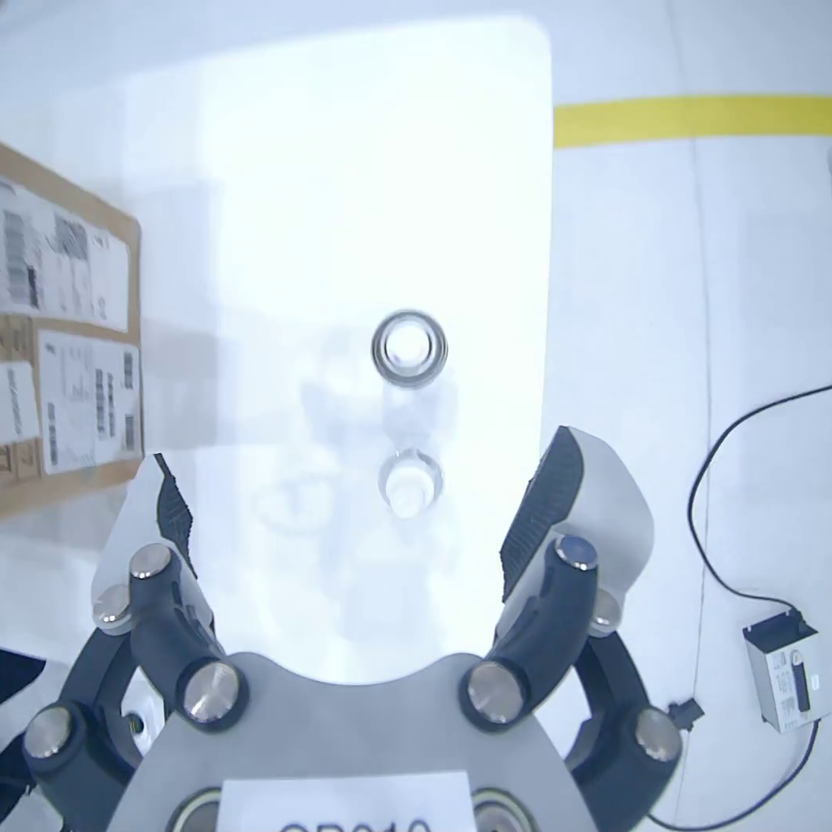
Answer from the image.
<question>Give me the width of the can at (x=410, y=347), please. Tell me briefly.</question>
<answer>About 1.7 inches, judging by the image.</answer>
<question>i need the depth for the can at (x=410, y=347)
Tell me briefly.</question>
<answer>Close to 8.1 inches.</answer>
